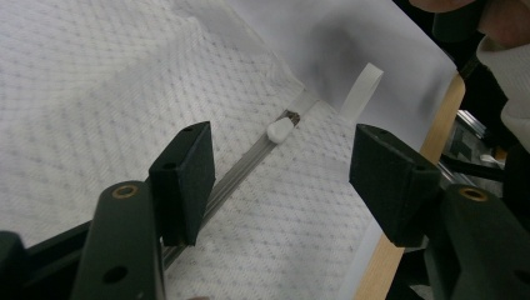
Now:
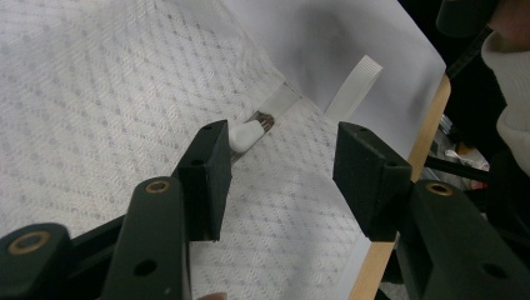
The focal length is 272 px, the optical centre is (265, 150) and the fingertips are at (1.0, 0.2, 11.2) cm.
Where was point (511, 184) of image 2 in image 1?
[527, 175]
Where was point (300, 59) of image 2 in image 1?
[317, 69]
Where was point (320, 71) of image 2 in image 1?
[335, 79]
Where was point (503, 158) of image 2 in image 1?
[517, 151]
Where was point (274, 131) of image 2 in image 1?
[300, 125]
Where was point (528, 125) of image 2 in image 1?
[526, 113]
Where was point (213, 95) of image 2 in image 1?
[250, 99]
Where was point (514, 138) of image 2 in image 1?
[516, 125]
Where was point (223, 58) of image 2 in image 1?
[256, 70]
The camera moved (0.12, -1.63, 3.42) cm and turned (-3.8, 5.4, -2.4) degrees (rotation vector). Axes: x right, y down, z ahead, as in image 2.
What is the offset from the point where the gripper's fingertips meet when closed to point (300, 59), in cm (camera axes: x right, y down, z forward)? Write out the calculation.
In image 1: (317, 69)
Lens distortion: small
Corrected for the turn = (317, 69) rotated by (3.8, -5.4, 2.4) degrees = (295, 52)
Shift in y = 52 - 59 = -7 px, too small to triangulate
Depth by eye ≈ 16.9 cm
Right of the camera = (x - centre x) * depth / focal length = (300 - 265) * 16.9 / 272 = 2.2 cm
Down from the camera = (y - centre y) * depth / focal length = (59 - 150) * 16.9 / 272 = -5.7 cm
Offset = (right, down, depth) - fingertips = (2.2, -5.7, 16.9) - (1.0, 0.2, 11.2) = (1.2, -5.9, 5.7) cm
Would closing now pinch that exact spot? no
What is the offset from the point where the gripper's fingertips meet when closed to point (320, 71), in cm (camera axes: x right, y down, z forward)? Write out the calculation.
In image 1: (335, 79)
Lens distortion: small
Corrected for the turn = (335, 79) rotated by (3.8, -5.4, 2.4) degrees = (313, 63)
Shift in y = 63 - 71 = -8 px, too small to triangulate
Depth by eye ≈ 17.4 cm
Right of the camera = (x - centre x) * depth / focal length = (320 - 265) * 17.4 / 272 = 3.5 cm
Down from the camera = (y - centre y) * depth / focal length = (71 - 150) * 17.4 / 272 = -5.1 cm
Offset = (right, down, depth) - fingertips = (3.5, -5.1, 17.4) - (1.0, 0.2, 11.2) = (2.5, -5.3, 6.2) cm
Would closing now pinch that exact spot? no
